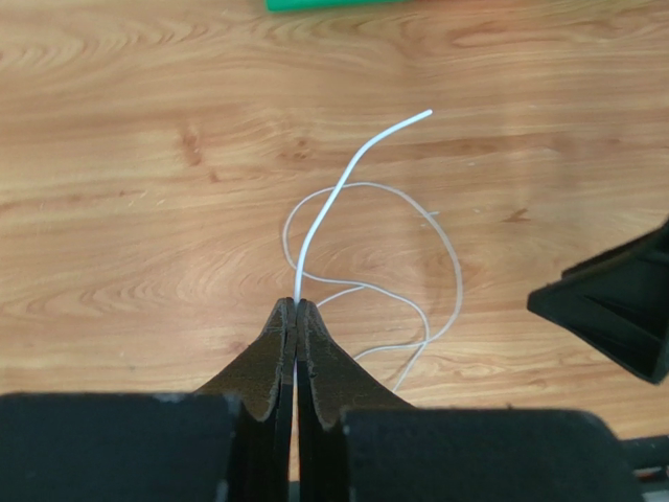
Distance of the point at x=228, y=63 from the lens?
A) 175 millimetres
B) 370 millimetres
B
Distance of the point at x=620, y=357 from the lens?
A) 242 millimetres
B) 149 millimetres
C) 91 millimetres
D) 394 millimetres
A
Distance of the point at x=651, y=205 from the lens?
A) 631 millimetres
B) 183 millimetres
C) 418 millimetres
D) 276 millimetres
C
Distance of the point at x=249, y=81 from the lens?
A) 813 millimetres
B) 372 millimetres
B
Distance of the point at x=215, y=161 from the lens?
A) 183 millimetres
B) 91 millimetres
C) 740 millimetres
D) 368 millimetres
D
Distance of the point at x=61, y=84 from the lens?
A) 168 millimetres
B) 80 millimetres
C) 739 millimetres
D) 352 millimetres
D
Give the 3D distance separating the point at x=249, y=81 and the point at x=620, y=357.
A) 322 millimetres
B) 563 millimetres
A
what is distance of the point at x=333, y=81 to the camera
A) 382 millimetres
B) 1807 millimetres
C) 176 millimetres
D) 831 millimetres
A
